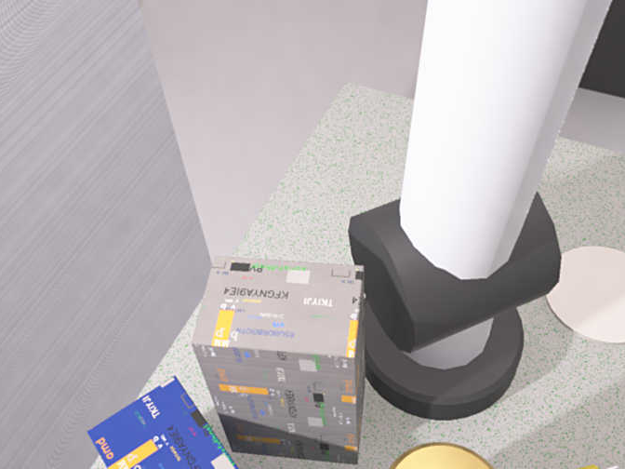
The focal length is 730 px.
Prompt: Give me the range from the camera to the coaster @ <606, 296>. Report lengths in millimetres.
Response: About 610mm.

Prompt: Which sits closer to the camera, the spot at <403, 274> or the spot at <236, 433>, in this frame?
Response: The spot at <403, 274>.

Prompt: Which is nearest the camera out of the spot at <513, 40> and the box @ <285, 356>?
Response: The spot at <513, 40>.

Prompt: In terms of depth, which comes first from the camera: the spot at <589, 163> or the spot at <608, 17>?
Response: The spot at <589, 163>.

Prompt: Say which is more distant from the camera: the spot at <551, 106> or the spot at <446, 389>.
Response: The spot at <446, 389>.

